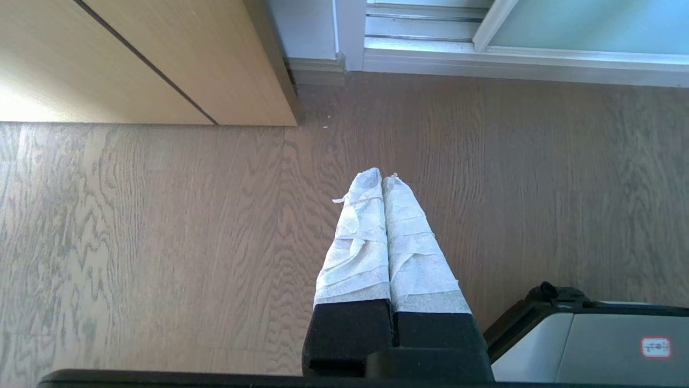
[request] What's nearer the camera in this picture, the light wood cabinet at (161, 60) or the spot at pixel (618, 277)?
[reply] light wood cabinet at (161, 60)
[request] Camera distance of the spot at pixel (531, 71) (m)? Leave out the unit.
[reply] 0.682
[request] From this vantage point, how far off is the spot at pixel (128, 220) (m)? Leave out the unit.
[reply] 0.656
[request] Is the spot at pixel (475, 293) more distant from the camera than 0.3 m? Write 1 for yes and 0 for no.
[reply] 1
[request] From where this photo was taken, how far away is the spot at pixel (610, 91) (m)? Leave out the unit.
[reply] 0.705
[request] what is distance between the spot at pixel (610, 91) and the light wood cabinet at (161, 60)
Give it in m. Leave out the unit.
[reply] 0.813
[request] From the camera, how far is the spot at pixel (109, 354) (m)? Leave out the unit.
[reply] 0.631
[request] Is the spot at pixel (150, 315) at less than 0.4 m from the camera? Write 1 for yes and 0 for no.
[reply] 0
